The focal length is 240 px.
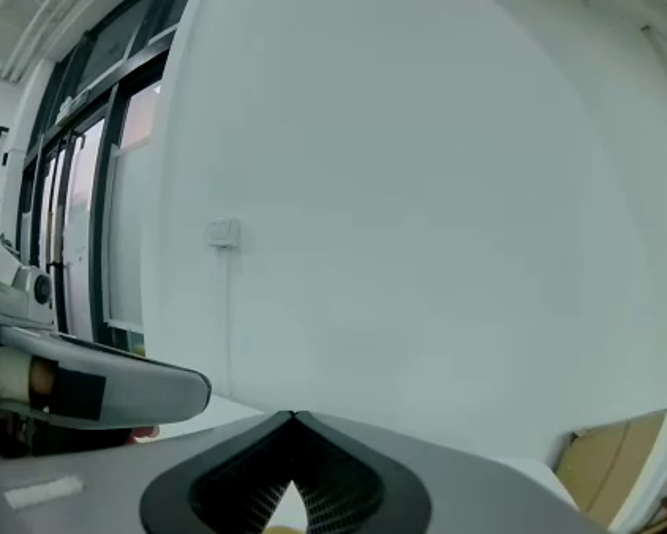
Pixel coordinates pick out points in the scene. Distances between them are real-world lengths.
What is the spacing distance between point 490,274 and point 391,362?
0.318 meters

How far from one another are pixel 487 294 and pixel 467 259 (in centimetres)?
9.6

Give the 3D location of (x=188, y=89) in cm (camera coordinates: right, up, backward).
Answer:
(-49.4, 66.8, -68.0)

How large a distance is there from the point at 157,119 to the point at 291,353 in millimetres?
956

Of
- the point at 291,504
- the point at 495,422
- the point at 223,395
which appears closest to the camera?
the point at 291,504

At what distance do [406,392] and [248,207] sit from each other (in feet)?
2.113

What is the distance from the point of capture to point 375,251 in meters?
0.573

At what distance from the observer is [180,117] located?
680 millimetres

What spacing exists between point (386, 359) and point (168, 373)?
54.8 centimetres

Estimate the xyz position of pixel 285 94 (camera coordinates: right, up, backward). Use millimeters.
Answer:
(-125, 508, -619)

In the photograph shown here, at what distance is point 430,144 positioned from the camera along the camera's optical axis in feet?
1.819

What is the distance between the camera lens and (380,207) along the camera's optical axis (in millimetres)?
573

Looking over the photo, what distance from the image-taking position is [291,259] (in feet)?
1.997

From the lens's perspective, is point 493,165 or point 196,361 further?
point 196,361

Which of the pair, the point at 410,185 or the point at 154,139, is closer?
the point at 410,185

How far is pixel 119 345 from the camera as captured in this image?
1172 mm

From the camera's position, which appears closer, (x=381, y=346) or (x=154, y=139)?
(x=381, y=346)

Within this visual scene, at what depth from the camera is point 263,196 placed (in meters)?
0.626

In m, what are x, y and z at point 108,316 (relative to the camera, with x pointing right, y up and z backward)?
(-1.476, -0.291, -1.145)

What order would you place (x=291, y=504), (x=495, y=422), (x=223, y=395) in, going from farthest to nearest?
(x=223, y=395), (x=495, y=422), (x=291, y=504)

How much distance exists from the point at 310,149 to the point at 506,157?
49.3 cm

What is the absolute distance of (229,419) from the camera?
0.488 meters

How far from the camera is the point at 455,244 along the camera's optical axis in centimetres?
54.2
